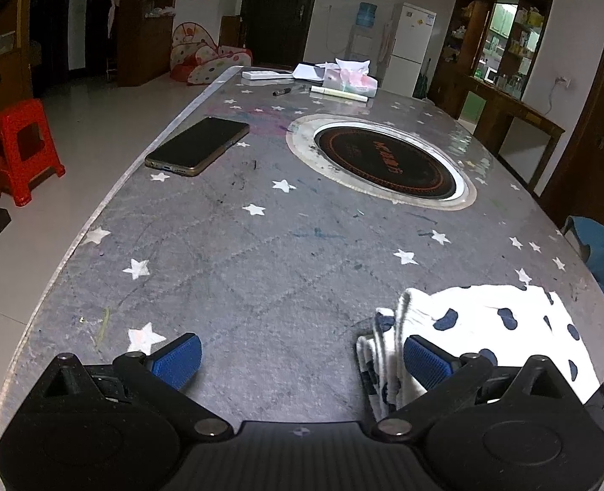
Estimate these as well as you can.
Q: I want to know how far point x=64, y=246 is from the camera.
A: From where the picture was taken, point x=64, y=246 is about 105.8 centimeters away.
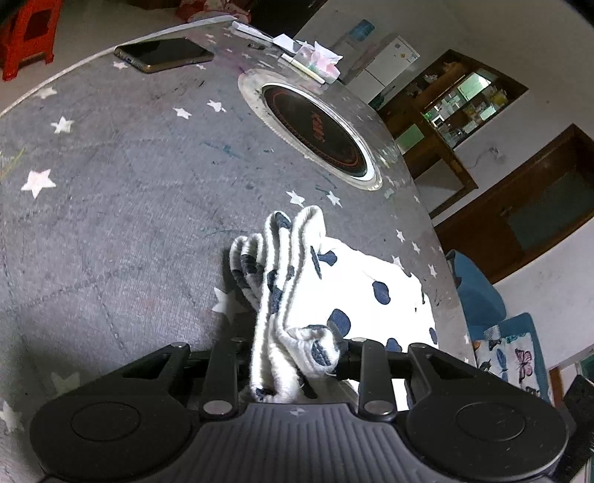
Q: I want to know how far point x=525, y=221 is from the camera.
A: From where the picture was taken, point x=525, y=221 is about 177.6 centimeters away.
